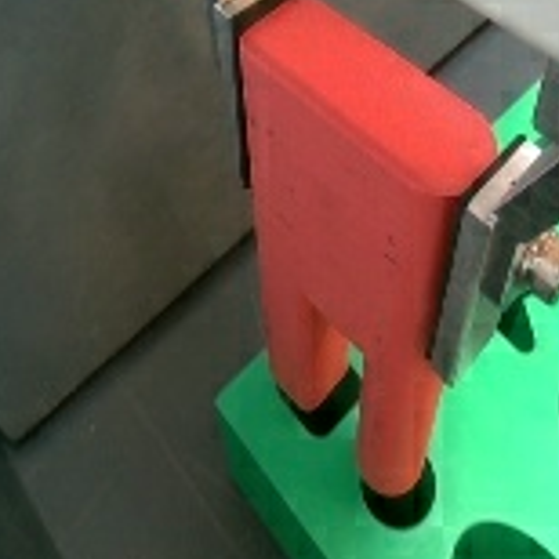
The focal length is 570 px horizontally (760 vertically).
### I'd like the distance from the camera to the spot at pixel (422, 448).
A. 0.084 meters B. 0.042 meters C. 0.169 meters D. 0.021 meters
C. 0.169 meters

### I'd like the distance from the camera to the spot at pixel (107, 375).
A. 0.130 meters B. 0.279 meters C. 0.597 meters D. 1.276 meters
B. 0.279 meters

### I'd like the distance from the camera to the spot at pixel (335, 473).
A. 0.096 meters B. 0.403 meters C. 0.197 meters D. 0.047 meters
C. 0.197 meters

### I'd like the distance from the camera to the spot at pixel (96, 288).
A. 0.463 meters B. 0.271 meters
B. 0.271 meters

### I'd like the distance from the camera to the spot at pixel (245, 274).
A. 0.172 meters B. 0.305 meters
B. 0.305 meters

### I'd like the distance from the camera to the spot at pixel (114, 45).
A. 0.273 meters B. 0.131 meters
A. 0.273 meters

